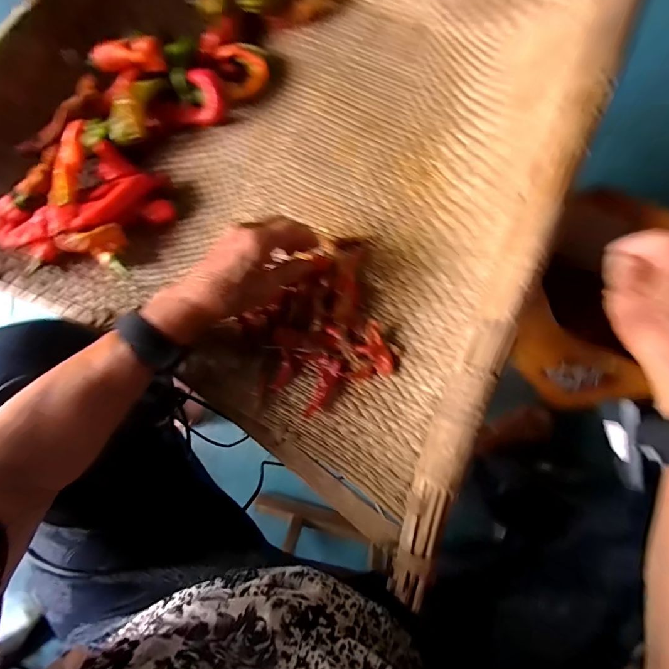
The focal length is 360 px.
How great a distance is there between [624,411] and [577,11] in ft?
1.36

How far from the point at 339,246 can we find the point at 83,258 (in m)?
0.29

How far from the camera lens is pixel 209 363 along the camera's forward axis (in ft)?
1.22

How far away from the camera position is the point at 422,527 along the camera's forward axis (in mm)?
304

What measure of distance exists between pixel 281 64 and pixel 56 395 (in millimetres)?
464

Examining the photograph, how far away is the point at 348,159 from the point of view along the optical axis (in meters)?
0.45

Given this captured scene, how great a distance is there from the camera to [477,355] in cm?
32.6

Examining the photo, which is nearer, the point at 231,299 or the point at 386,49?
the point at 231,299

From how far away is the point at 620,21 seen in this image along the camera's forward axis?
0.35m

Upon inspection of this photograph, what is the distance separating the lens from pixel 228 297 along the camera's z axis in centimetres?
30.4

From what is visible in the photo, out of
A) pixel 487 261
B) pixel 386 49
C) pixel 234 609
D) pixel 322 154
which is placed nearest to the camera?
pixel 234 609

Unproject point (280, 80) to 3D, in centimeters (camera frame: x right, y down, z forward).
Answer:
(-6.9, -32.5, 46.9)

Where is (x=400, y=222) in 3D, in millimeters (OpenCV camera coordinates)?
(77, -130, 425)

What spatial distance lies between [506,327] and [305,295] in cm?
19.7

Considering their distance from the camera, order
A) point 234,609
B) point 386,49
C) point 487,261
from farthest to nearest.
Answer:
point 386,49 → point 487,261 → point 234,609

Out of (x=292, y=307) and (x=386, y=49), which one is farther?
(x=386, y=49)

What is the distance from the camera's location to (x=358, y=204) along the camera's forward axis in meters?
0.43

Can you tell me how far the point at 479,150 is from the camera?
17.06 inches

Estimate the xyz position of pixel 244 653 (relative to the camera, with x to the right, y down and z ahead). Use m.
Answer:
(-0.065, 0.229, 0.258)

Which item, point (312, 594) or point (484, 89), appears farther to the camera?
point (484, 89)

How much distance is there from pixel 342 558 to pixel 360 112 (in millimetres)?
737

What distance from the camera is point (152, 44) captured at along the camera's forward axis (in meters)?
0.41

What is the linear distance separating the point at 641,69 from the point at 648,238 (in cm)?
120.6
